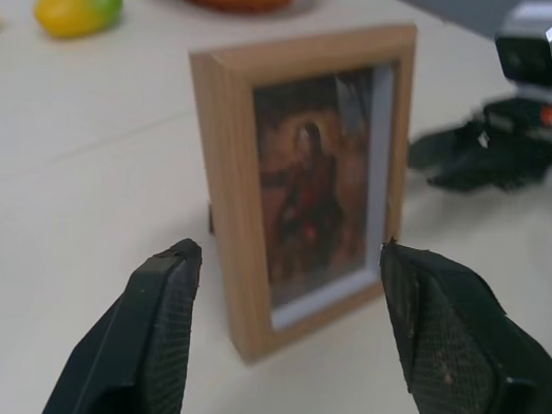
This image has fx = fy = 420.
Query: How far is the surface at 415,346 from me, looking through this camera?
Result: 8.4 cm
Query: is the surface at 266,69 nearer to camera compared to the surface at 315,304
(Y/N)
Result: Y
Query: Less than 40 cm from the camera: is that where the surface at 341,192 is? (Y/N)
Result: Y
Query: which one is more distant the surface at 228,123 or the surface at 151,316
Result: The surface at 228,123
Query: How far is the surface at 268,257 to the surface at 315,304?
Result: 5.1 cm
Query: Give the 3D distance separating the surface at 151,316 and the surface at 415,346.
Result: 5.2 cm
